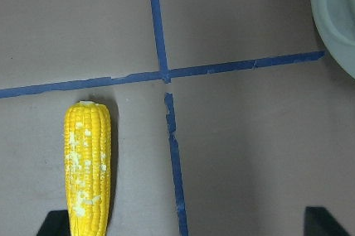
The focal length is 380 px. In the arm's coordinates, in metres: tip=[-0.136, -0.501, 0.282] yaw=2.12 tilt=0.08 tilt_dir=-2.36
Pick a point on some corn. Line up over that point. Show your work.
Corn: pixel (88, 183)
Spot straight below the gripper: (169, 121)
Gap right in the image ≈ -0.087 m
Gap up in the image ≈ -0.057 m
Image right, in the arm's axes = (cos(yaw), sin(yaw)) = (cos(2.12), sin(2.12)) = (-0.522, 0.853)
Image up, in the arm's axes = (-sin(yaw), cos(yaw)) = (-0.853, -0.522)
Move = gap right * image right + gap up * image up = -0.087 * (-0.522, 0.853) + (-0.057) * (-0.853, -0.522) = (0.094, -0.044) m
New position = tip + move = (-0.136, -0.501) + (0.094, -0.044) = (-0.042, -0.545) m
Length of the move = sqrt(0.094^2 + (-0.044)^2) = 0.104 m
Lined up already (within 0.02 m)? 0.104 >= 0.02, so no
